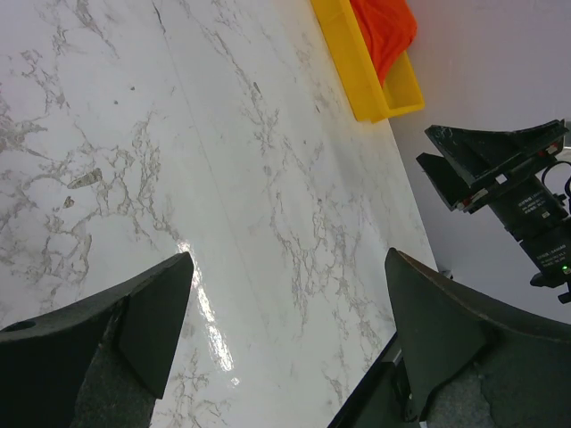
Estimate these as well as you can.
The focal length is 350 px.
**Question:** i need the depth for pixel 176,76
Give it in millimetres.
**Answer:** 328 millimetres.

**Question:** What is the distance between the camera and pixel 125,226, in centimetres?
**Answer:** 25.6 centimetres.

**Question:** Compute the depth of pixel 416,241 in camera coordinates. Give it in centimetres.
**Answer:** 68.7 centimetres.

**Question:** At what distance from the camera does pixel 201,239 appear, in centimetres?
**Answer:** 30.4 centimetres.

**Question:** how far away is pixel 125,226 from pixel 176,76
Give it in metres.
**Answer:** 0.157 metres.

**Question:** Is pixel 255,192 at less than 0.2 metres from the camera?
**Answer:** Nope.

